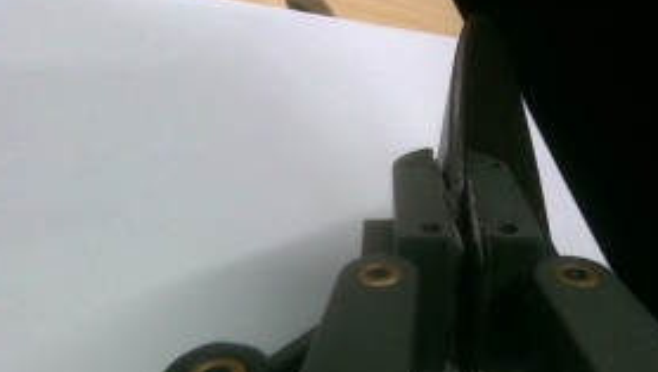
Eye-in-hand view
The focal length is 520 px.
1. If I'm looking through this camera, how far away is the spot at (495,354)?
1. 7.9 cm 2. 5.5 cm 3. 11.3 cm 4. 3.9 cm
1
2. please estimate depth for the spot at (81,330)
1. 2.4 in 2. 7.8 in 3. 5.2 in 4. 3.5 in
2
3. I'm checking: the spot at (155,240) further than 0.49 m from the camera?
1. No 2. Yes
1
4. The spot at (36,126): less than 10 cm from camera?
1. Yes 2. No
2
